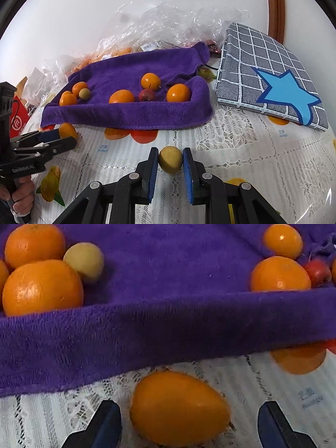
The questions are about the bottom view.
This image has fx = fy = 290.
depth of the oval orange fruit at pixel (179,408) ~11 cm
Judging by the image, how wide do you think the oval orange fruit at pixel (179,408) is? ~4 cm
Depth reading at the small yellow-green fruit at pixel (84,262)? ~15 cm
